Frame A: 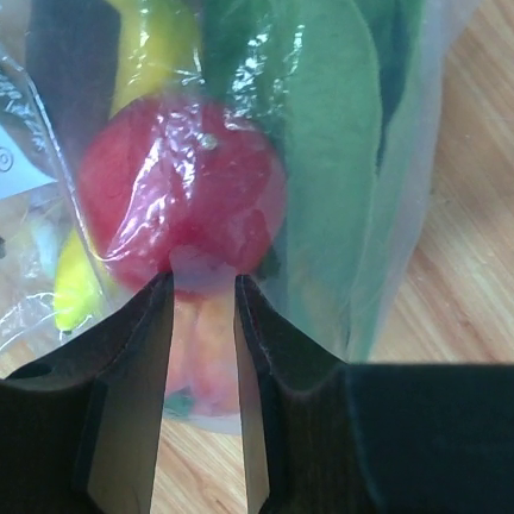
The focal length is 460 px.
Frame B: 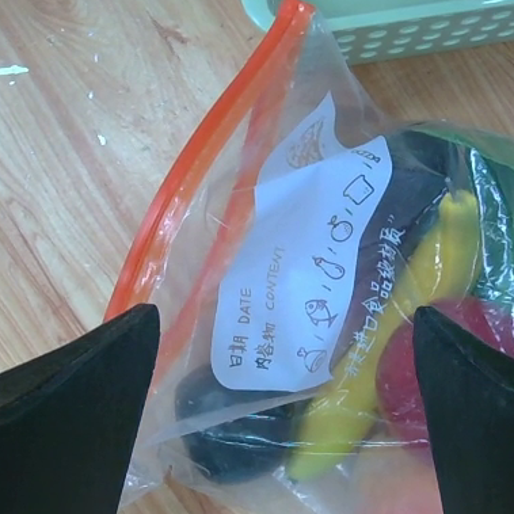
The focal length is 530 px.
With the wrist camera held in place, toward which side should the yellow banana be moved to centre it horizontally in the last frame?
Left.

